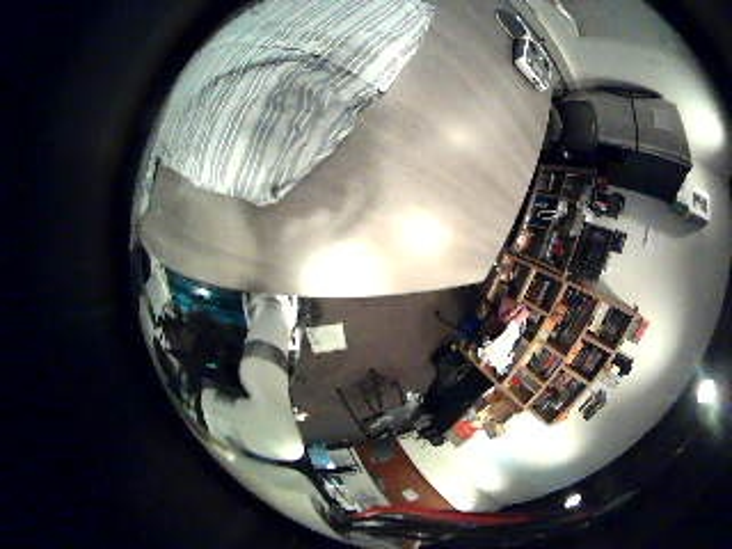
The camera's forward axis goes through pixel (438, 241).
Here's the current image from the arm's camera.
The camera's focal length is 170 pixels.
From the camera's point of view, how much farther is the spot at pixel (511, 280) than the spot at pixel (355, 163) (inches)? Digits only. Answer: 68.8
From the camera's point of view, how much farther is the spot at pixel (355, 371) than the spot at pixel (380, 239) (inches)? Digits only. Answer: 40.8
From the camera's point of view, how much farther is the spot at pixel (390, 241) than the spot at pixel (369, 110) (inches)? Digits only. Answer: 3.8
